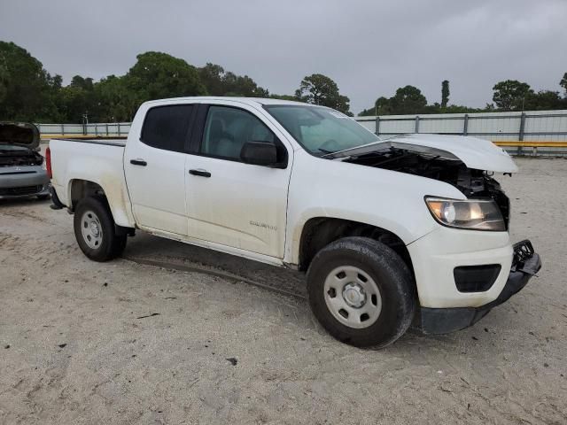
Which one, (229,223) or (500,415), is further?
(229,223)

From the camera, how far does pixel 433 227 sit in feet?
9.39

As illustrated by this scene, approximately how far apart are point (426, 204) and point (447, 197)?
0.14 metres

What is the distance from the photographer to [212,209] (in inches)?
156

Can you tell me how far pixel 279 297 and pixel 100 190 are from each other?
2.70 metres

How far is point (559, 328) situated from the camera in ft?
11.7

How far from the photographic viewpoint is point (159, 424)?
248 cm

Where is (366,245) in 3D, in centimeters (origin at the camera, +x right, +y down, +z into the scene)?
(57, 23, 310)

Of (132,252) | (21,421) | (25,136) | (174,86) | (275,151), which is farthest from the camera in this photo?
(174,86)

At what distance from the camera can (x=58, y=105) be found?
68.1 m

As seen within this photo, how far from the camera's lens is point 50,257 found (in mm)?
5500

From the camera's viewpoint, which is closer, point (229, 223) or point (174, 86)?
point (229, 223)

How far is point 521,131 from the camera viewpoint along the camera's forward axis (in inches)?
779

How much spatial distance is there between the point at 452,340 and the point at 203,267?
272 centimetres

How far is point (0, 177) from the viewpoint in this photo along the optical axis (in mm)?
8656

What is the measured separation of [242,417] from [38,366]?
1517 mm

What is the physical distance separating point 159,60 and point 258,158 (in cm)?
6177

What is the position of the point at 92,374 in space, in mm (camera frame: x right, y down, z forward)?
(-1253, 1061, 2947)

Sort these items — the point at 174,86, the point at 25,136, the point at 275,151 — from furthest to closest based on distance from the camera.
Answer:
the point at 174,86 → the point at 25,136 → the point at 275,151

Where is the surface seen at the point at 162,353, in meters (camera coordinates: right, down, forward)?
(-0.86, 1.01, 3.21)

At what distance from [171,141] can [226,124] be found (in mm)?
664

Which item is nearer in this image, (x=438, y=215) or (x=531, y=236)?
(x=438, y=215)

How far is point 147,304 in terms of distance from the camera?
4059 millimetres
